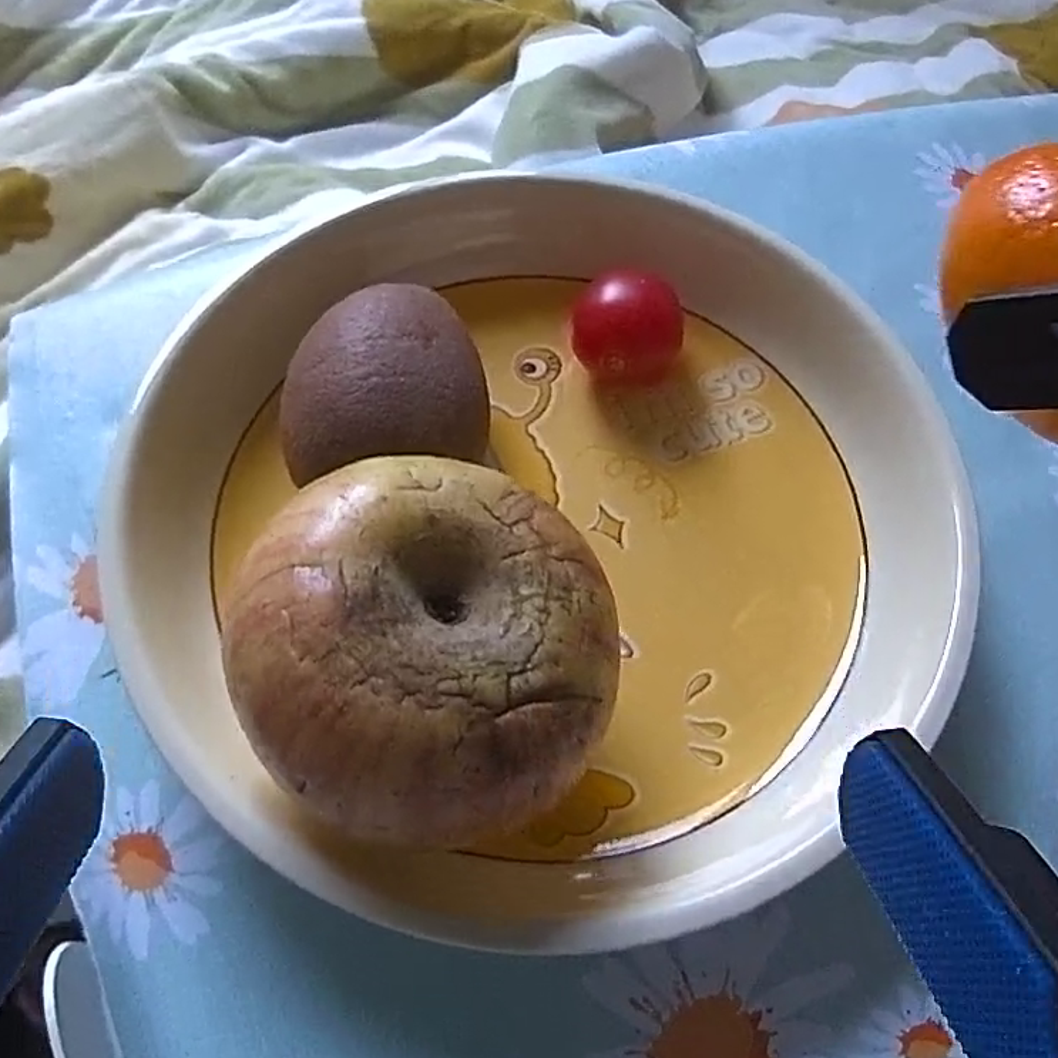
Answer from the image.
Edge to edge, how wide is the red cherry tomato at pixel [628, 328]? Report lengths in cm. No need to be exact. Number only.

3

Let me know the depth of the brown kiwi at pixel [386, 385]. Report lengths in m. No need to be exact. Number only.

0.19

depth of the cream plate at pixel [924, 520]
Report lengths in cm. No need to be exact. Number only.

19

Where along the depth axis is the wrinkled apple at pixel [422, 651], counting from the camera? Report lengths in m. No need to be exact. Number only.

0.13

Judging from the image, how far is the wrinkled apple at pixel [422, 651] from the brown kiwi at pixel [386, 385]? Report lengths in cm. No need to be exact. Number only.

8

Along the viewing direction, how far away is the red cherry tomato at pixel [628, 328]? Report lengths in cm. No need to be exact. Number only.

22

